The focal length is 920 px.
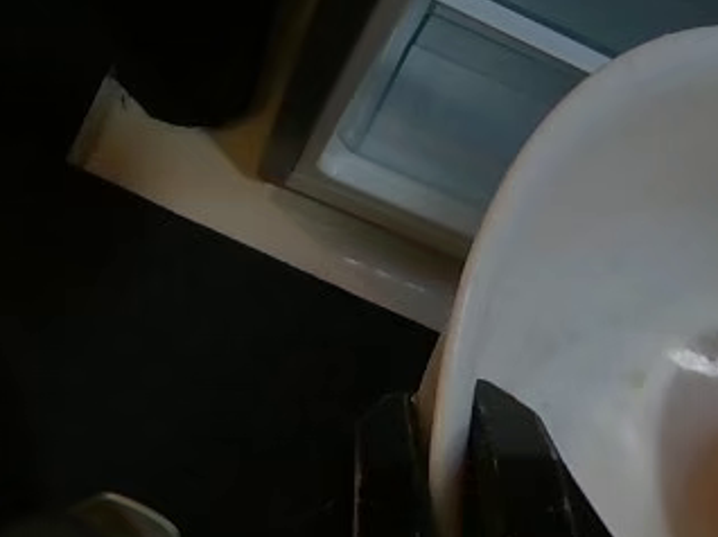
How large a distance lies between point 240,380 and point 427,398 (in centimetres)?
54.4

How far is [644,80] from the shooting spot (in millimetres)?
117

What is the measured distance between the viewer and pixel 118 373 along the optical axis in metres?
0.608

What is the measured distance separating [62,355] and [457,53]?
0.319 meters

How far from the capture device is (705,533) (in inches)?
5.76

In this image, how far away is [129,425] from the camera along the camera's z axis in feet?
1.988

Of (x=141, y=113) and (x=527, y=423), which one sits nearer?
(x=527, y=423)

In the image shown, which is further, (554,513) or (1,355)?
(1,355)

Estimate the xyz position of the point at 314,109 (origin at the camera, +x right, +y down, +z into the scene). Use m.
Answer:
(-0.026, -0.094, 0.540)

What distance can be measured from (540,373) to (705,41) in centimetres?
5.2

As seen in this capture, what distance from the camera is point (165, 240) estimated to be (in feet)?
2.037

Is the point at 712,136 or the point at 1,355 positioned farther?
the point at 1,355

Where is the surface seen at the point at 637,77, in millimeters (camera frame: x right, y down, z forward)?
(35, -24, 115)

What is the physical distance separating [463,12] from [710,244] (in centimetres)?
35.7

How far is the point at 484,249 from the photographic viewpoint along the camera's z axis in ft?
0.312

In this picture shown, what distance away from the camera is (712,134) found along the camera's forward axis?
0.138 metres

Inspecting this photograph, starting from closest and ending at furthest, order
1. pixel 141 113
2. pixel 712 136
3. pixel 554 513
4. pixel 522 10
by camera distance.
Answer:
pixel 554 513 → pixel 712 136 → pixel 522 10 → pixel 141 113

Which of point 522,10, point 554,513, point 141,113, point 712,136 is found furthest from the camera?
point 141,113

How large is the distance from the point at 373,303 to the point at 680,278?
0.499 meters

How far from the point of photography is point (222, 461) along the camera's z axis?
24.31 inches

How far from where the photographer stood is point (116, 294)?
612 millimetres

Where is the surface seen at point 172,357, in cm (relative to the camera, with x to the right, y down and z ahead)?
(-12.6, 6.0, 61.7)

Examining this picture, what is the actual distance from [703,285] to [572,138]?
2.40 inches
